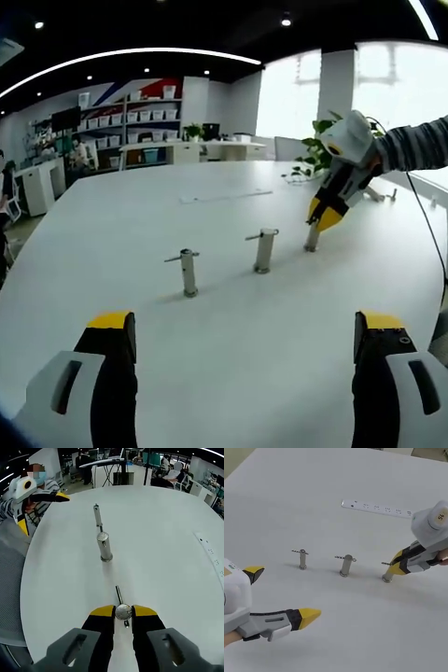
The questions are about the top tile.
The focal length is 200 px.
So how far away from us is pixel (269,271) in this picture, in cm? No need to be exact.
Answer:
27 cm
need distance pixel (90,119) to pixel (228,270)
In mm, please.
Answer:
5960 mm
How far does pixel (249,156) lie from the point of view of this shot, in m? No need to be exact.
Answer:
3.20 m
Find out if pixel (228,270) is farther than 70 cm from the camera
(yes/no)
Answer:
no
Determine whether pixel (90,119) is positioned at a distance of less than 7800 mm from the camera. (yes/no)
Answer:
yes
